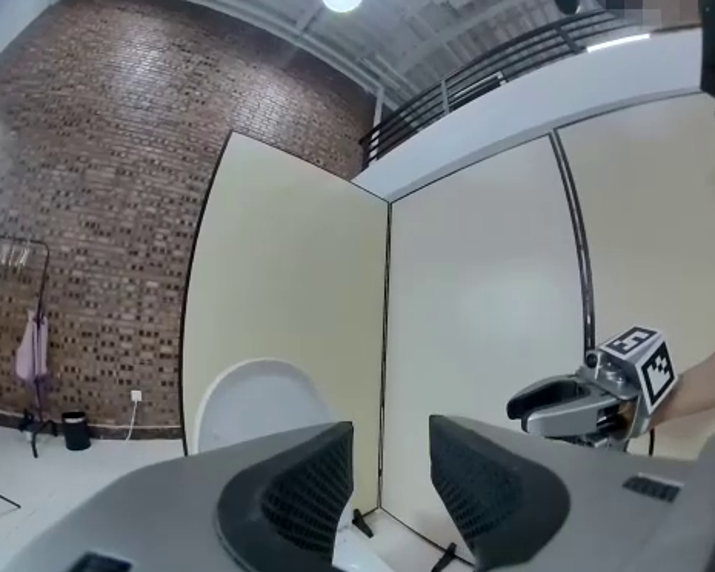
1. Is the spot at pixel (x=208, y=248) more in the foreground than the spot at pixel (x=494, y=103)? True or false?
true
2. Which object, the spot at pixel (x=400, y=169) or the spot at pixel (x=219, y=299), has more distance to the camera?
the spot at pixel (x=400, y=169)
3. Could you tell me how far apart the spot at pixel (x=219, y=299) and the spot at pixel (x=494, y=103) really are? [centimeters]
234.6 centimetres
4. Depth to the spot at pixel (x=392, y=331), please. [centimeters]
114.6 centimetres
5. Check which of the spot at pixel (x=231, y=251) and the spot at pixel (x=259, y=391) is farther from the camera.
the spot at pixel (x=231, y=251)
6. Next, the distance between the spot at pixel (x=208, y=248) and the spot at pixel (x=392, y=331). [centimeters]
87.2 centimetres
